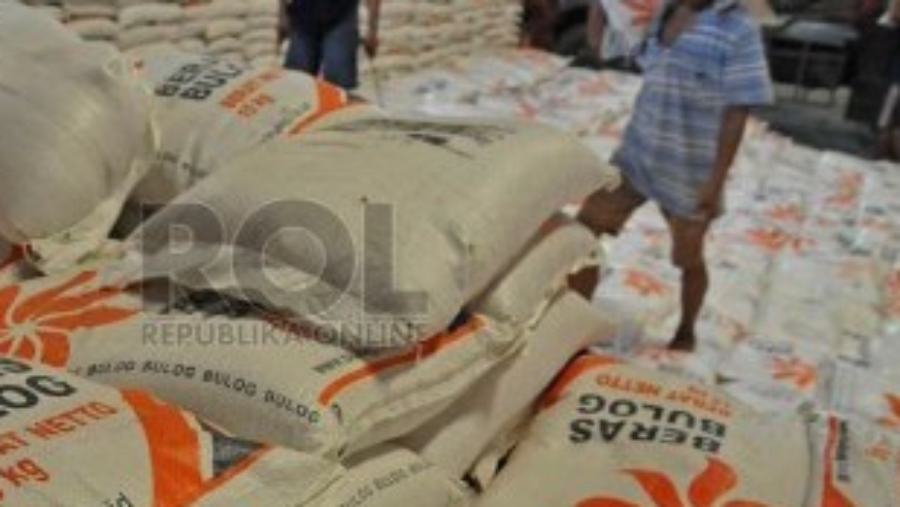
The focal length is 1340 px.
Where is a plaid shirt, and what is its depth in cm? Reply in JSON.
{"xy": [691, 103], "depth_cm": 468.0}
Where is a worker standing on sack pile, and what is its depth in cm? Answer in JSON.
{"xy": [688, 115], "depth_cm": 470.0}
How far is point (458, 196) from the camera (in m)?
3.177
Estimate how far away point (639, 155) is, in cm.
490.1
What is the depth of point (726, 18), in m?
4.594
